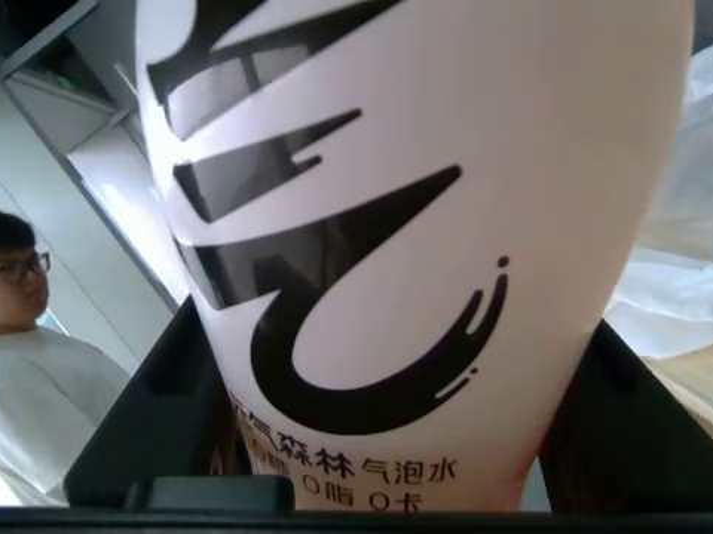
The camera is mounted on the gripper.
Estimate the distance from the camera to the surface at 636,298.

About 40.2 centimeters

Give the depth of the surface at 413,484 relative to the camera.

About 7.9 centimeters

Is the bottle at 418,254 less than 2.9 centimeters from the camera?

Nope

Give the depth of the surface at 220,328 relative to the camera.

About 7.2 centimeters

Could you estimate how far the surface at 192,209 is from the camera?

About 6.3 centimeters

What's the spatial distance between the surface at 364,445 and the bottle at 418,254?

About 3.3 centimeters

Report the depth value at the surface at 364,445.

About 7.4 centimeters

